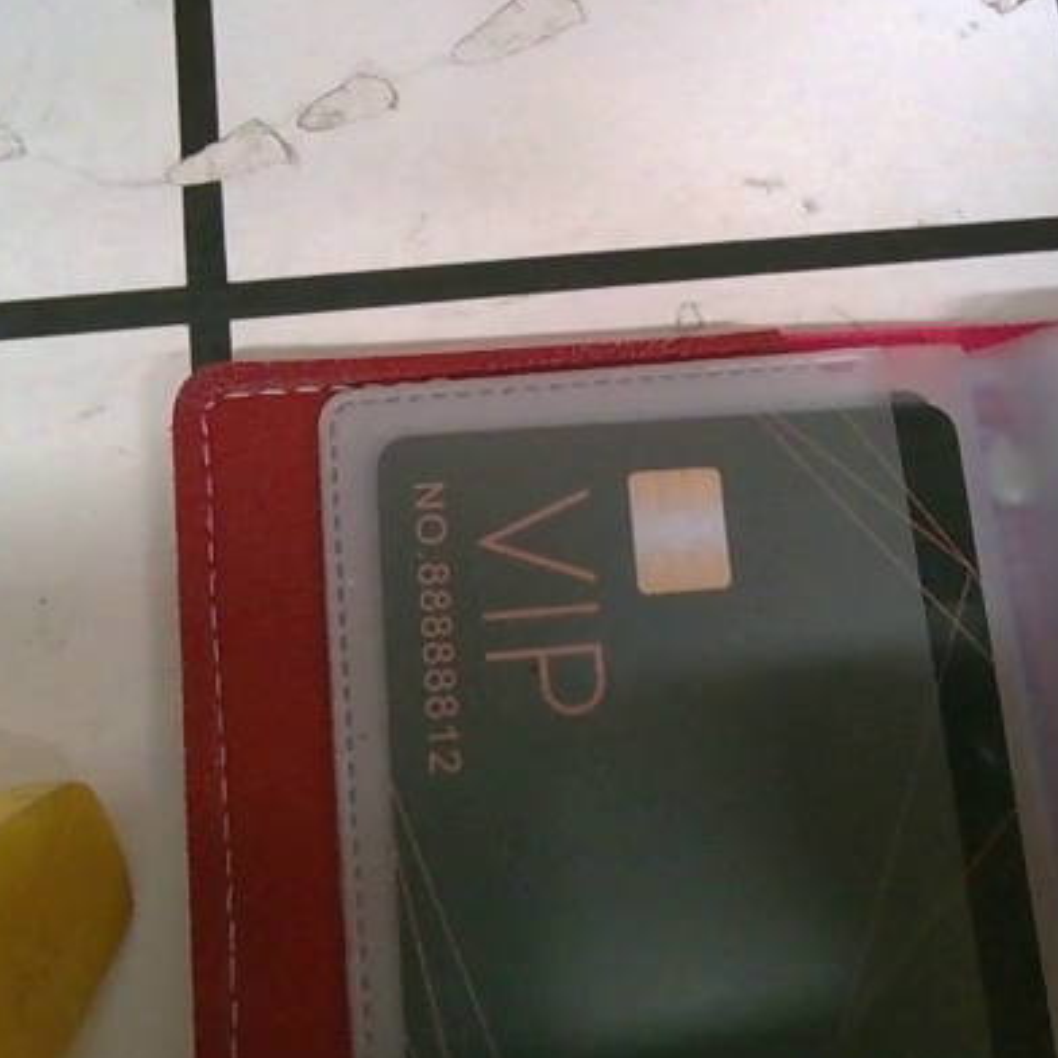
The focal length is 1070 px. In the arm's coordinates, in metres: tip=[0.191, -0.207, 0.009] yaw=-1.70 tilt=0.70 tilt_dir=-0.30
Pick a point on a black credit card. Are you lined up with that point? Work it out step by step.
Black credit card: pixel (708, 843)
Spot straight below the gripper: (626, 840)
Gap right in the image ≈ 0.006 m
Gap up in the image ≈ 0.000 m
Image right, in the arm's axes = (cos(yaw), sin(yaw)) = (cos(-1.70), sin(-1.70)) = (-0.129, -0.992)
Image up, in the arm's axes = (-sin(yaw), cos(yaw)) = (0.992, -0.129)
Move = gap right * image right + gap up * image up = 0.006 * (-0.129, -0.992) + 0.000 * (0.992, -0.129) = (-0.001, -0.006) m
Target = tip + move = (0.191, -0.207) + (-0.001, -0.006) = (0.190, -0.213) m
Length of the move = sqrt((-0.001)^2 + (-0.006)^2) = 0.006 m
Lined up (within 0.02 m)? 0.006 < 0.02, so yes
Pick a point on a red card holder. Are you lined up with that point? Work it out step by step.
Red card holder: pixel (252, 578)
Spot straight below the gripper: (626, 840)
Gap right in the image ≈ -0.033 m
Gap up in the image ≈ 0.022 m
Image right, in the arm's axes = (cos(yaw), sin(yaw)) = (cos(-1.70), sin(-1.70)) = (-0.129, -0.992)
Image up, in the arm's axes = (-sin(yaw), cos(yaw)) = (0.992, -0.129)
Move = gap right * image right + gap up * image up = -0.033 * (-0.129, -0.992) + 0.022 * (0.992, -0.129) = (0.026, 0.030) m
Target = tip + move = (0.191, -0.207) + (0.026, 0.030) = (0.217, -0.177) m
Length of the move = sqrt(0.026^2 + 0.030^2) = 0.040 m
Lined up (within 0.02 m)? 0.040 >= 0.02, so no
